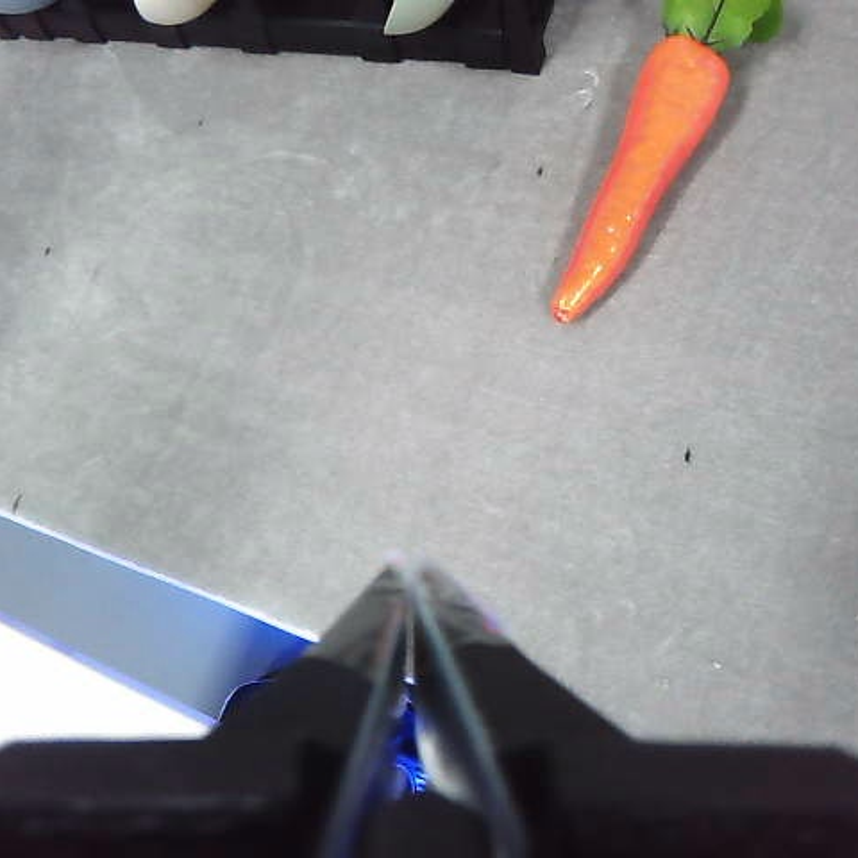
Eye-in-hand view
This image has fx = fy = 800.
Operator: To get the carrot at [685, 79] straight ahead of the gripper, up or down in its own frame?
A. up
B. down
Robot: A.
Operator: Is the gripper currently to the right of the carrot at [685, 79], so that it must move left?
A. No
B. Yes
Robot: A.
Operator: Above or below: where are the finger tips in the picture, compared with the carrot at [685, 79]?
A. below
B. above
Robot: A.
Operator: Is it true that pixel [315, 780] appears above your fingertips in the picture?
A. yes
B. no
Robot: B.
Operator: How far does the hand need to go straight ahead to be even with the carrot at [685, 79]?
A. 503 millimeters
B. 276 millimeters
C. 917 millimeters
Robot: B.
